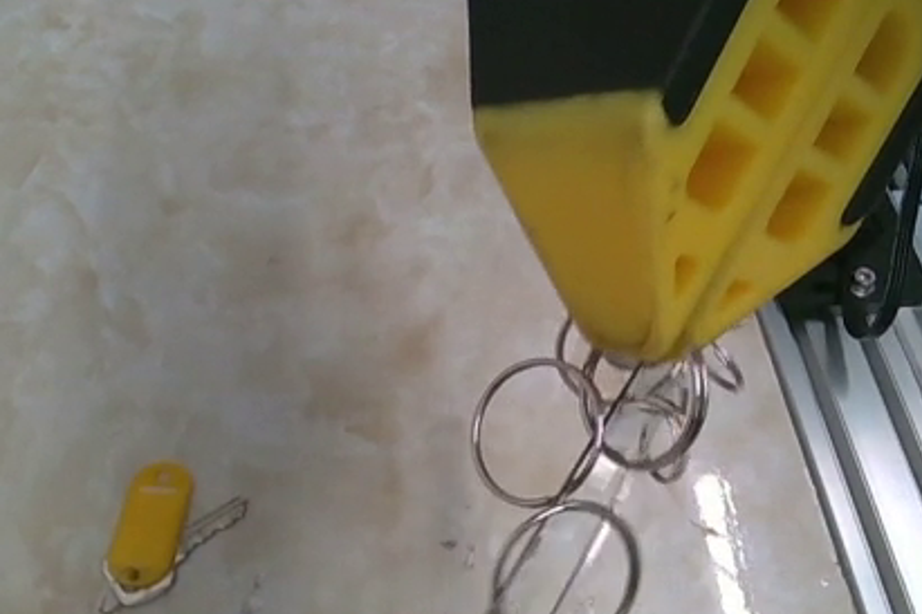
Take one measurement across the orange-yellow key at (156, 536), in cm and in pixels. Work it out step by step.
Physical size ≈ 3.2 cm
Edges: (123, 502), (183, 564)
Apparent size = √((183 − 123)² + (564 − 502)²) = 86 px
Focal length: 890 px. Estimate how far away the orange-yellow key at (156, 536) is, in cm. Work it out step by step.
Depth = focal length × physical size ÷ apparent size = 890 × 3.2 ÷ 86 = 33.1 cm
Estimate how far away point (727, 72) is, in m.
0.104
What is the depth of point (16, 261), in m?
0.377
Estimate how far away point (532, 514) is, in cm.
33.4
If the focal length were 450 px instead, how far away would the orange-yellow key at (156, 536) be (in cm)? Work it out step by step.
Depth = focal length × physical size ÷ apparent size = 450 × 3.2 ÷ 86 = 16.7 cm
